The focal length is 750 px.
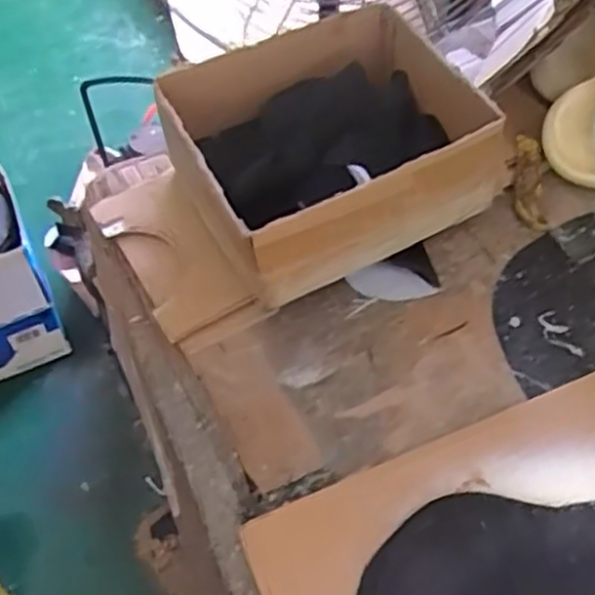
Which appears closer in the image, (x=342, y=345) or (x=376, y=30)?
(x=342, y=345)

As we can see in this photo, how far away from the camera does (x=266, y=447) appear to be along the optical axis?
2.586ft

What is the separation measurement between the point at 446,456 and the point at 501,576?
131mm

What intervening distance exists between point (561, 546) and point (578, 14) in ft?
2.254

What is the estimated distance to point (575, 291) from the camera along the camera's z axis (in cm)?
88.5

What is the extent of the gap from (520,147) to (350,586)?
2.027ft

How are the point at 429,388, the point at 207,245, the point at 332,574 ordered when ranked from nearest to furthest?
the point at 332,574 → the point at 429,388 → the point at 207,245

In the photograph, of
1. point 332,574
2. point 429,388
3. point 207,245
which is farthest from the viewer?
point 207,245

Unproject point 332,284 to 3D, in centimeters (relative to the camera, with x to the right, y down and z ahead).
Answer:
(4.2, -1.4, 88.4)

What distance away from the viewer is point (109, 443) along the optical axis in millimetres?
1725

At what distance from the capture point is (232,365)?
0.845 metres

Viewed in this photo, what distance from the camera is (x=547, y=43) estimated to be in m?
1.001

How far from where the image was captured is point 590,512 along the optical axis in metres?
0.710

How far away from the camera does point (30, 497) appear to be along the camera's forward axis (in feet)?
5.434

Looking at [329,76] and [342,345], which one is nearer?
[342,345]

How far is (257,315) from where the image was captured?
883mm

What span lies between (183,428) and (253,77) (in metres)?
0.461

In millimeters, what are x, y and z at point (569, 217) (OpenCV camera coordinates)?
(355, -104, 958)

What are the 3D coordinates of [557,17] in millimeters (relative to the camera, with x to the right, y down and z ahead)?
(313, -334, 898)

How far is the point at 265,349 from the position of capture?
866 mm

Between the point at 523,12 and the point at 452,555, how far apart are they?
2.834ft

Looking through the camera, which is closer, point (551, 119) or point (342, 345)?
point (342, 345)

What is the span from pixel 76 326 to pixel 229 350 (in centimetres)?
117.1
